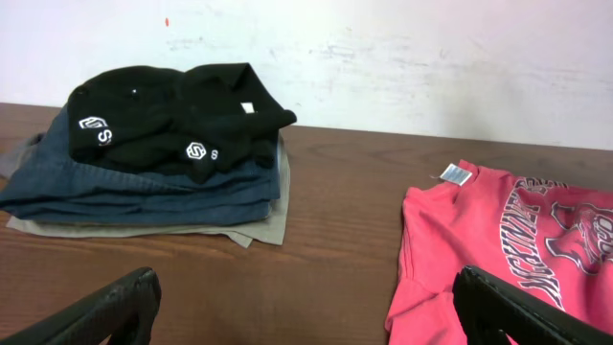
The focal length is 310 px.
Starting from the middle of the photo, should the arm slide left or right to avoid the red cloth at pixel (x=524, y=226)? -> left
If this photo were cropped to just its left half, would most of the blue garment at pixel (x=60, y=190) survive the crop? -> yes
